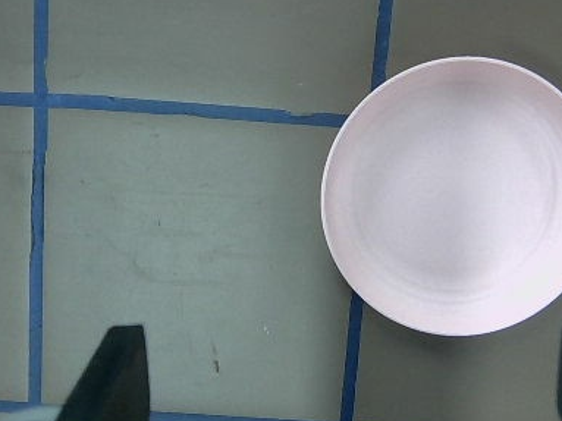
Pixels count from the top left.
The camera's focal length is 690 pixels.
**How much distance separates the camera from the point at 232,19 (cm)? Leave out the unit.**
48.1

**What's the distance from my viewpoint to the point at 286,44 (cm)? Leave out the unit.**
48.4

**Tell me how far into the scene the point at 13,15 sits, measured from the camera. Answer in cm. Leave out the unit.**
48.4

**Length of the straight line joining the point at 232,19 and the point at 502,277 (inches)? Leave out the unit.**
10.7

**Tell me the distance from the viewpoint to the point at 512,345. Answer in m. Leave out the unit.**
0.525

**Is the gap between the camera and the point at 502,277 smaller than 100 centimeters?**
Yes

